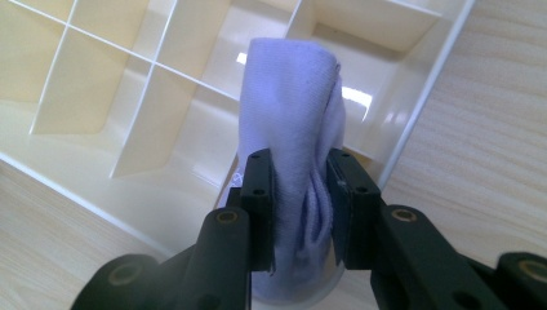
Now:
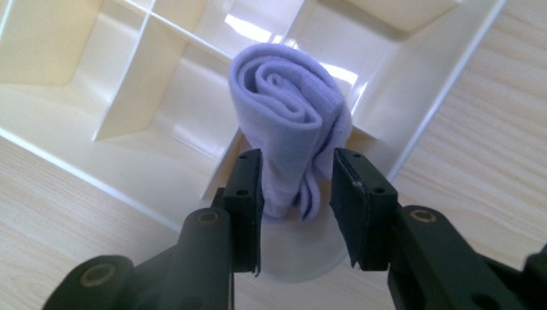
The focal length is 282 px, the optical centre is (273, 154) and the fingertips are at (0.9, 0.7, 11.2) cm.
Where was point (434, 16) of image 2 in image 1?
[422, 31]
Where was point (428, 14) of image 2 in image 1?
[416, 30]
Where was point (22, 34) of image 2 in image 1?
[62, 90]
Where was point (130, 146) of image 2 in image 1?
[146, 181]
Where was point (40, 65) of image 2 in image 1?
[75, 116]
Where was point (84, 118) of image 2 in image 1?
[107, 158]
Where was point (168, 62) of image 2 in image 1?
[180, 103]
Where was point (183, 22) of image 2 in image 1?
[189, 70]
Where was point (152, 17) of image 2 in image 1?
[158, 67]
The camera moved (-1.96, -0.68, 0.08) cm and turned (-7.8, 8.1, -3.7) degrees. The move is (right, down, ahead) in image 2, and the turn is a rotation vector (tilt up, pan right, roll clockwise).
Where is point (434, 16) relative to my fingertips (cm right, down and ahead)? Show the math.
Match in image 1: (422, 31)
Lens distortion: small
With the camera's turn undone = (422, 31) rotated by (7.8, -8.1, 3.7) degrees = (391, 1)
Parallax in x = 391 - 434 = -43 px
Pixels from centre = 391 - 273 = 118 px
Depth = (focal length * move right - pixels from centre * move ahead) / parallax = (282 * (-1.96) - 118 * 0.08) / (-43) = (-552.72 - 9.44) / (-43) = -562.16 / (-43) = 13.1 cm
Right of the camera ~ 7.6 cm
Down from the camera ~ -6.5 cm
From the fingertips = (right, down, depth) - fingertips = (7.6, -6.5, 13.1) - (0.9, 0.7, 11.2) = (6.7, -7.2, 1.9) cm
Would closing now pinch that exact spot? no
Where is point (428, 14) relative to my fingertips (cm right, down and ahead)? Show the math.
Match in image 1: (416, 30)
Lens distortion: small
With the camera's turn undone = (416, 30) rotated by (7.8, -8.1, 3.7) degrees = (385, -1)
Parallax in x = 385 - 428 = -43 px
Pixels from centre = 385 - 273 = 112 px
Depth = (focal length * move right - pixels from centre * move ahead) / parallax = (282 * (-1.96) - 112 * 0.08) / (-43) = (-552.72 - 8.96) / (-43) = -561.68 / (-43) = 13.1 cm
Right of the camera = (x - centre x) * depth / focal length = (428 - 273) * 13.1 / 282 = 7.2 cm
Down from the camera = (y - centre y) * depth / focal length = (14 - 154) * 13.1 / 282 = -6.5 cm
From the fingertips = (right, down, depth) - fingertips = (7.2, -6.5, 13.1) - (0.9, 0.7, 11.2) = (6.3, -7.2, 1.9) cm
Would closing now pinch that exact spot? no
